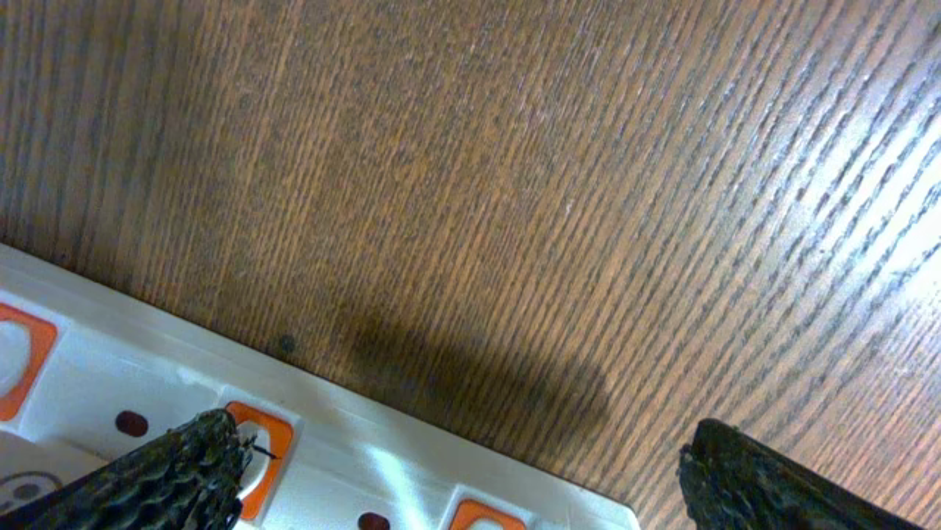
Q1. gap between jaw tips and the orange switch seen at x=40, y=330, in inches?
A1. ~3.6 inches.

